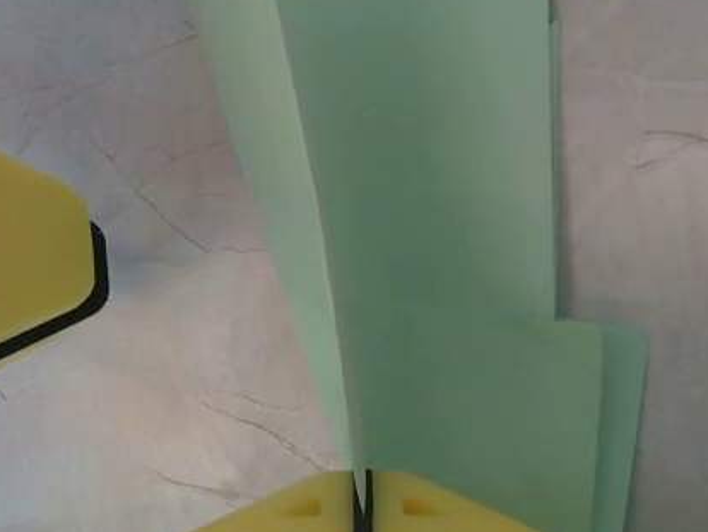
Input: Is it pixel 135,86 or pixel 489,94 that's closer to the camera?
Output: pixel 489,94
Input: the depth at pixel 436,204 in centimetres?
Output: 10.9
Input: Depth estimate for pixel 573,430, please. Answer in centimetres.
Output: 9.4
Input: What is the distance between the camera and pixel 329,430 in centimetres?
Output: 12.0
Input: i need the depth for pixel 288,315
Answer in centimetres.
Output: 12.9
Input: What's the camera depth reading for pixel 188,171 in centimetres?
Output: 15.0
